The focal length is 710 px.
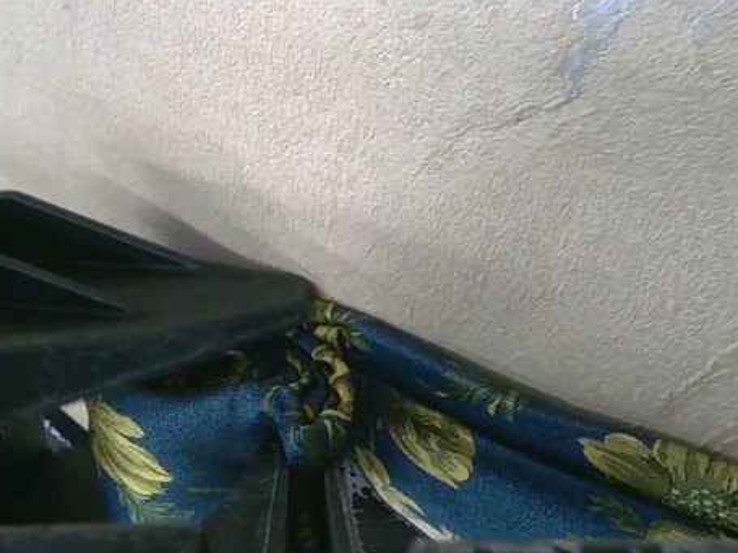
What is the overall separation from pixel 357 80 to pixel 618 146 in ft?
0.154

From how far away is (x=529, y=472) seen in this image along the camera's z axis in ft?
0.451

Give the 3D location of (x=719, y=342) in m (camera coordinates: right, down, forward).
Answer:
(0.054, 0.010, 0.112)

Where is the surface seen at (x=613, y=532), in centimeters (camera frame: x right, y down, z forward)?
(4.4, 4.7, 13.0)

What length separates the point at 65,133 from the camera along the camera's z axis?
0.637 ft

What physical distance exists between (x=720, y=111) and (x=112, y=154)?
0.147m

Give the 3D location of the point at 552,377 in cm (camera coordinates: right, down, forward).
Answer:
(3.4, 1.9, 13.5)

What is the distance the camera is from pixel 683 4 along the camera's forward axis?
0.300 feet

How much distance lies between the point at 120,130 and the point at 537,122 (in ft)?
0.370

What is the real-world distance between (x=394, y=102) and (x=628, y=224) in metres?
0.044

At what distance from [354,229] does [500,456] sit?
5.4 centimetres

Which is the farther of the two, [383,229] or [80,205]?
[80,205]

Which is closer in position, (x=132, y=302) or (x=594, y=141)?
(x=594, y=141)

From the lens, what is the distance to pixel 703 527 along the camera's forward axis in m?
0.122

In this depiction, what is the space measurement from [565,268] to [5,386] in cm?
10.1

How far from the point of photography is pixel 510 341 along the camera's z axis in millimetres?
137

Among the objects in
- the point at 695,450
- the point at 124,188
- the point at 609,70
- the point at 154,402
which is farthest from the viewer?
the point at 124,188

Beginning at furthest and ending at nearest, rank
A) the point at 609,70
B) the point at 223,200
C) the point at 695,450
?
the point at 223,200 > the point at 695,450 > the point at 609,70

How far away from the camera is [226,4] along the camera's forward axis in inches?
5.34

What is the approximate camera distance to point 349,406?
0.489 feet

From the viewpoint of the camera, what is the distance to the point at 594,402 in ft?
0.434

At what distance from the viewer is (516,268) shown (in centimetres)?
12.8
